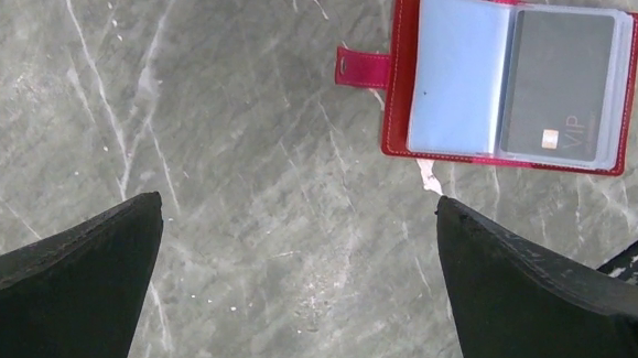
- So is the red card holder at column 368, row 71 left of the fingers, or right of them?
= right
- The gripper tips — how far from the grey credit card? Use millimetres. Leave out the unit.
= 211
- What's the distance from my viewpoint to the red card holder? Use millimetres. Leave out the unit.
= 293
